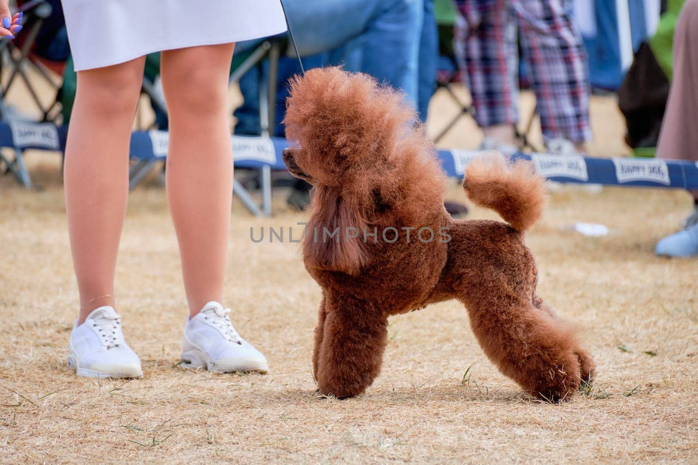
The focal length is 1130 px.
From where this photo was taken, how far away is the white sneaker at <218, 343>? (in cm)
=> around 184.9 cm
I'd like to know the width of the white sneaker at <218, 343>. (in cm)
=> around 10.5 cm
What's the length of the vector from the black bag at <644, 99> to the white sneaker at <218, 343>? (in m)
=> around 1.957 m
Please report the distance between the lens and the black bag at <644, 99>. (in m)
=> around 3.366 m
